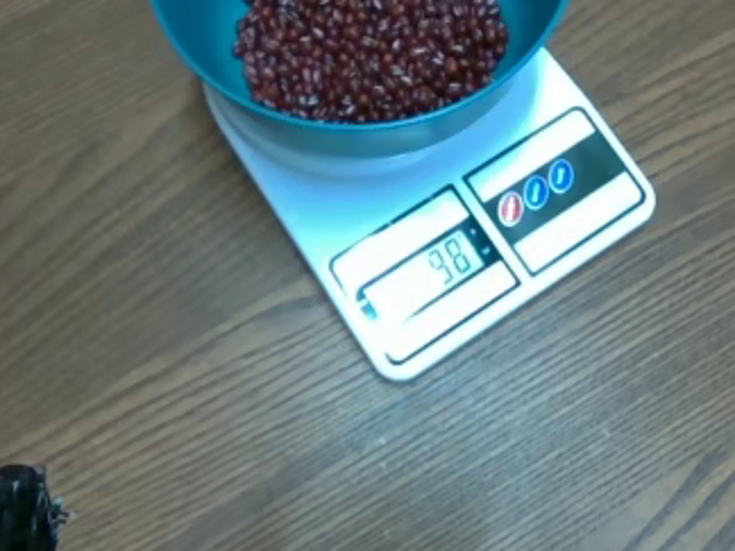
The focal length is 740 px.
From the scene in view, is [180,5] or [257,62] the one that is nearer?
[180,5]

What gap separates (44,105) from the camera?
1.272ft

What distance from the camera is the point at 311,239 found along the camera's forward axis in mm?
333

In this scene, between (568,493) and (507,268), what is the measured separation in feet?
0.33

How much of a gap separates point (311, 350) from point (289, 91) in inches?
4.57

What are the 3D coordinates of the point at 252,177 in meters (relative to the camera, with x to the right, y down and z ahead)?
(-0.056, -0.048, 0.366)

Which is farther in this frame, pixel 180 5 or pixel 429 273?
pixel 429 273

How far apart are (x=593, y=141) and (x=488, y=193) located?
5.6cm

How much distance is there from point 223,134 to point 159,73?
0.168 ft

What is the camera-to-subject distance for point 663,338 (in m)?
0.33

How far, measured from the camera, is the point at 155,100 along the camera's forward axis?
383mm

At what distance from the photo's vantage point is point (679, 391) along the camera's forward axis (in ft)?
1.06

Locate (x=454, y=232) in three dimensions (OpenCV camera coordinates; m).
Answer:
(0.040, -0.020, 0.331)

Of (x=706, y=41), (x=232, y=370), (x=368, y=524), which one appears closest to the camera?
(x=368, y=524)

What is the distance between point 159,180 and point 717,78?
0.944 ft

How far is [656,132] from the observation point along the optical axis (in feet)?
1.18

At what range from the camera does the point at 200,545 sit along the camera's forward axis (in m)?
0.32

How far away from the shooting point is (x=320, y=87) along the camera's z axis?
1.051 feet

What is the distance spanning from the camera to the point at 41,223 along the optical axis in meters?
0.37

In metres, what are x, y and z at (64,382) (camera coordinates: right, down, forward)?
(-0.137, 0.048, 0.345)

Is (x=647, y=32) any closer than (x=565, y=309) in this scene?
No

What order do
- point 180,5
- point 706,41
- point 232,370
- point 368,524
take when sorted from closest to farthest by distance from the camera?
point 180,5
point 368,524
point 232,370
point 706,41

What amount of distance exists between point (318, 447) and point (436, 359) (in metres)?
0.07
